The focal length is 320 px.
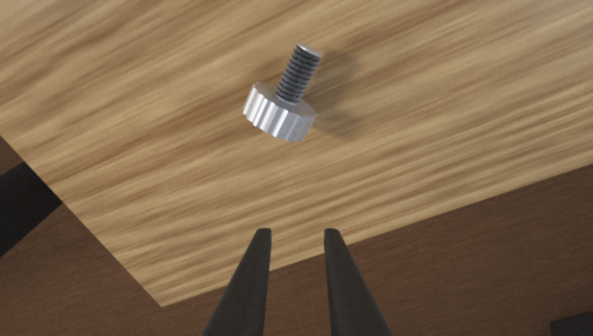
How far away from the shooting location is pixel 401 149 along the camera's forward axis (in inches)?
10.44

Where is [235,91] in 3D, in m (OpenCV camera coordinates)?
(-0.046, -0.057, 0.243)

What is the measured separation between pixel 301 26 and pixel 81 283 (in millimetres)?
1657

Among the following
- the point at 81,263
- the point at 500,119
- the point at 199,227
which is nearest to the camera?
the point at 500,119

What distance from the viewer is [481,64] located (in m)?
0.23

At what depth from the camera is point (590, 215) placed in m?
1.26

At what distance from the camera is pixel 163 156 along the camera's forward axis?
0.27 metres

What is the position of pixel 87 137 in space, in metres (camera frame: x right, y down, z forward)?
(-0.168, -0.024, 0.260)

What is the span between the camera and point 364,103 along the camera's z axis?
24.7 centimetres

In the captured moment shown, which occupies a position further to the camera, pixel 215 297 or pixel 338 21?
pixel 215 297

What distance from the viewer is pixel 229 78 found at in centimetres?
23.8

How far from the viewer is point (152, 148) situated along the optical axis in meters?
0.26

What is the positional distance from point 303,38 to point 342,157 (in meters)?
0.10

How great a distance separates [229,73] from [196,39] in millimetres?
31

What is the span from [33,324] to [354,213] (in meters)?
1.96

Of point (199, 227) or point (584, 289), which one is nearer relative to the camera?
point (199, 227)

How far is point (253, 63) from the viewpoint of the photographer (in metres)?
0.23
